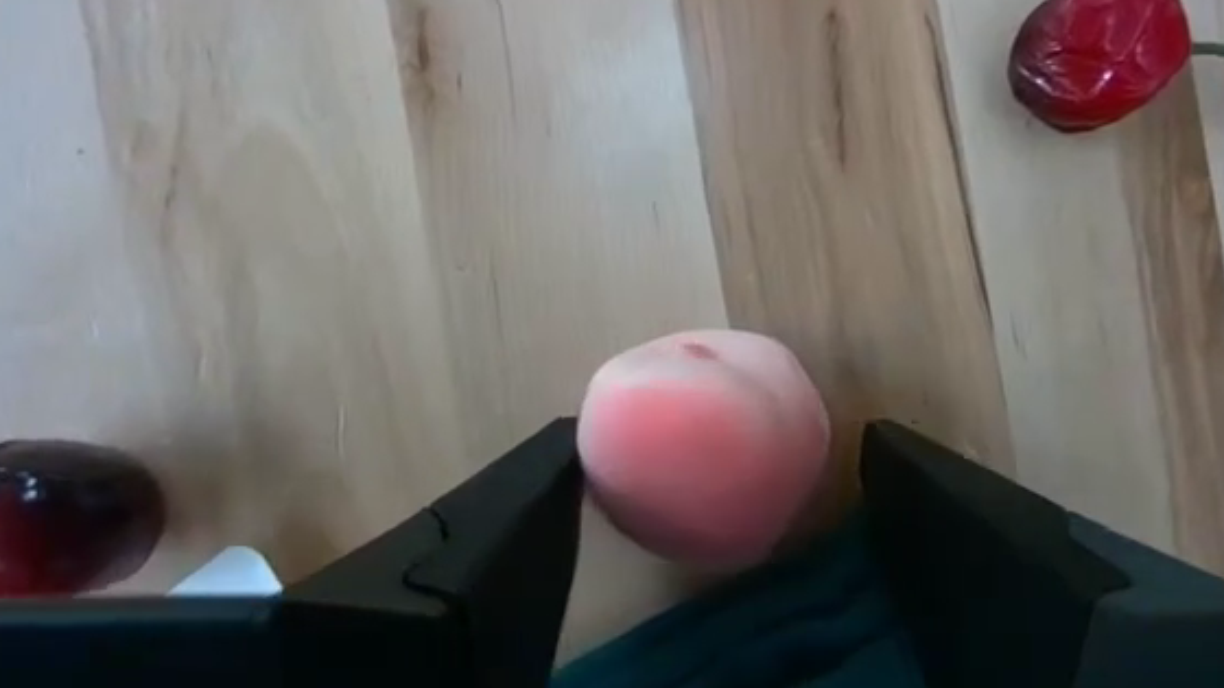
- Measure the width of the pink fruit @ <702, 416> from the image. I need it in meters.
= 0.034
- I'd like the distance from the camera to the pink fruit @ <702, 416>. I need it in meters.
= 0.088
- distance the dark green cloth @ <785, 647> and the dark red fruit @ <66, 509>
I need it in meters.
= 0.097
